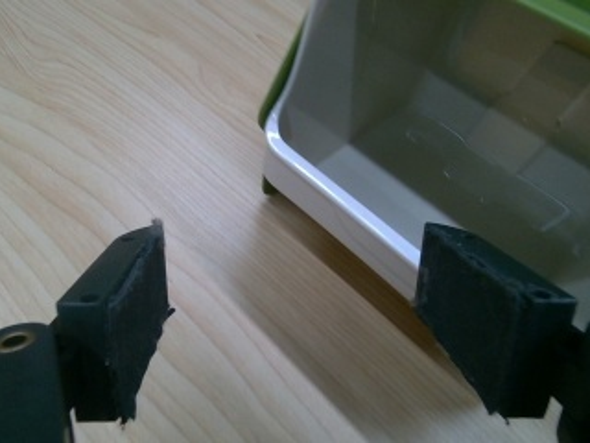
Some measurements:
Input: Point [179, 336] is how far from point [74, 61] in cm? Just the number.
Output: 20.1
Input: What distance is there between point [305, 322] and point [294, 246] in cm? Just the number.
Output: 4.0
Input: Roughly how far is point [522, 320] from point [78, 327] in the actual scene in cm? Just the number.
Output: 7.3
